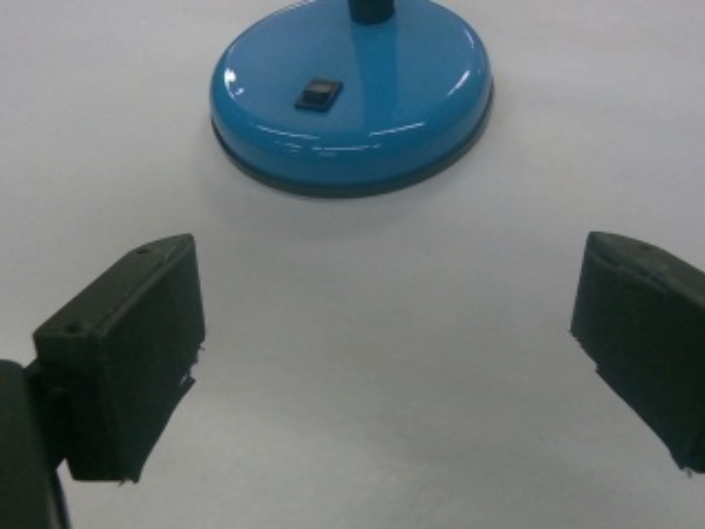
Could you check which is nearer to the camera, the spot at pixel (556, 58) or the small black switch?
The closer one is the small black switch.
